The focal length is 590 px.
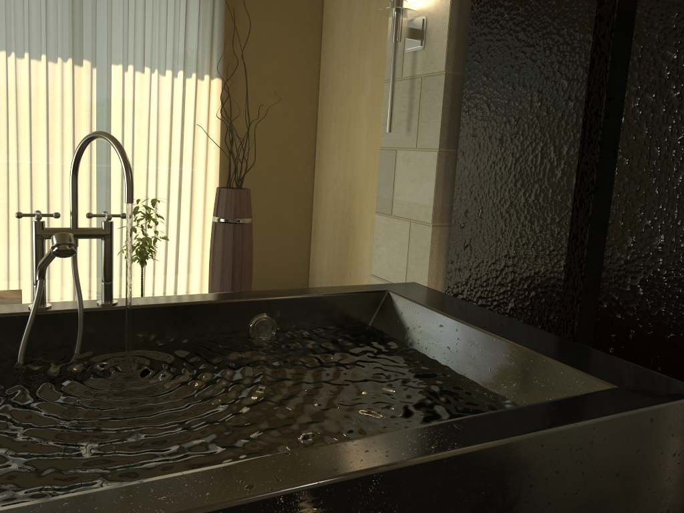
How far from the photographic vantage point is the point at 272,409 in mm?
1279

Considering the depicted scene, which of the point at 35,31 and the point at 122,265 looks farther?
the point at 122,265

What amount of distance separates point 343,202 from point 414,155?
4.29ft

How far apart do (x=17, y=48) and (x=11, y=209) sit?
0.88 m

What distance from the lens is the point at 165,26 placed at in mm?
3554

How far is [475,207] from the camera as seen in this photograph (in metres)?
2.26

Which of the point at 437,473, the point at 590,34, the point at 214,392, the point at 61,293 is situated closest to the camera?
the point at 437,473

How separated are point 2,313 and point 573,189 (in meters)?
1.65

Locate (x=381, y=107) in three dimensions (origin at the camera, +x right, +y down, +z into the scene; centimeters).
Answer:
(23, -80, 341)

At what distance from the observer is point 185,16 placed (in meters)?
3.61

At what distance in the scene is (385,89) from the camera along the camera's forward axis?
2.78m

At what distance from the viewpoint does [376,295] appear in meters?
1.97

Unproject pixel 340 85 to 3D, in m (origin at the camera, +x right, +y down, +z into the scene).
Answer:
(-0.01, -1.05, 3.85)

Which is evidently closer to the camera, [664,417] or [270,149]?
[664,417]

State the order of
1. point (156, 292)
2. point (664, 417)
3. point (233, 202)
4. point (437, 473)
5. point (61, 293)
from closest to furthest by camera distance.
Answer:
point (437, 473) → point (664, 417) → point (233, 202) → point (61, 293) → point (156, 292)

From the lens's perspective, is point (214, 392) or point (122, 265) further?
point (122, 265)

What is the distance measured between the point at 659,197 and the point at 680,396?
0.63 meters

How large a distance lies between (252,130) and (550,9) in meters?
2.40

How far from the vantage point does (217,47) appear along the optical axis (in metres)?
3.73

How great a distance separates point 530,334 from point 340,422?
0.61 m

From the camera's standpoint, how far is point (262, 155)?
4.02 meters

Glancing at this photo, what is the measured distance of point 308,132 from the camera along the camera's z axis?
4.15 metres

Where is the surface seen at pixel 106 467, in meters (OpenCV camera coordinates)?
(-0.40, 0.38, 1.01)
